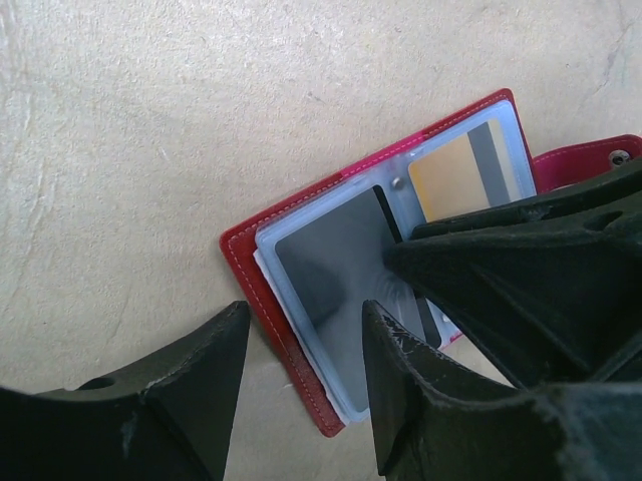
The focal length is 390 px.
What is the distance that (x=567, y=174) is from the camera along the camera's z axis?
195 mm

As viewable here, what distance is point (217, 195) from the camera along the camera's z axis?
146 millimetres

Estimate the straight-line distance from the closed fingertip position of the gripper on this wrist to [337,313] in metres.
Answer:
0.02

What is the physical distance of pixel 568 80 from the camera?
211 mm

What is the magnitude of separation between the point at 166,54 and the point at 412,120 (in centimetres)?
10.3

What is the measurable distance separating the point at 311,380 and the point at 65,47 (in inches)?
5.87

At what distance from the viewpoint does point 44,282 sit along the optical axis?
12.8 centimetres

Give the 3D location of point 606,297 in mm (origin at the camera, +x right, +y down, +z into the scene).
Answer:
(80, 15, 110)

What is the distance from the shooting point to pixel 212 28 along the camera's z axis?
13.8cm

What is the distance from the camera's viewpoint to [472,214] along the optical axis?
155 millimetres

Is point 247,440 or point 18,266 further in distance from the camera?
point 247,440

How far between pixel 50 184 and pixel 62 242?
0.02 metres

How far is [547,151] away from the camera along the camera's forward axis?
0.20 metres

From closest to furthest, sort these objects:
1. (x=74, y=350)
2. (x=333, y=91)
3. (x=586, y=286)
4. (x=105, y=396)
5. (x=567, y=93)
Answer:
1. (x=105, y=396)
2. (x=586, y=286)
3. (x=74, y=350)
4. (x=333, y=91)
5. (x=567, y=93)

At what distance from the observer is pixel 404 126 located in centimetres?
17.4

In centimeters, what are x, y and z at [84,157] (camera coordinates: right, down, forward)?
(-8.0, -2.8, 12.7)

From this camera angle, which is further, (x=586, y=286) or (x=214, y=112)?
(x=214, y=112)

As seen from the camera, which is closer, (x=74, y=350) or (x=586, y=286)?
(x=586, y=286)

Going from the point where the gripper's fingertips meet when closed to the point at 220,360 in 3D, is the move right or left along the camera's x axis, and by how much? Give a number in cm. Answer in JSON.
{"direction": "left", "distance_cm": 1.9}

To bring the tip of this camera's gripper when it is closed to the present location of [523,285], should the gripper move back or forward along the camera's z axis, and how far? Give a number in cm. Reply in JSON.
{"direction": "back", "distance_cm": 2.2}

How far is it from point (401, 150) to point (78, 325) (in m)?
0.14

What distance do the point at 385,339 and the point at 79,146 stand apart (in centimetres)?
11.4

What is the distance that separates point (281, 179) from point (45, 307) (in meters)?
0.09

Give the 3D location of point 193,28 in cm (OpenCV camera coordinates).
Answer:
(-4.6, -7.5, 13.5)

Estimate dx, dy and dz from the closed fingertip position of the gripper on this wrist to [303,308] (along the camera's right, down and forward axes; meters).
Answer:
(-0.001, 0.001, 0.008)

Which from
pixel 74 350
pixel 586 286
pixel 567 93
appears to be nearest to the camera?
pixel 586 286

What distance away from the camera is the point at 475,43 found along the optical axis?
18.3 centimetres
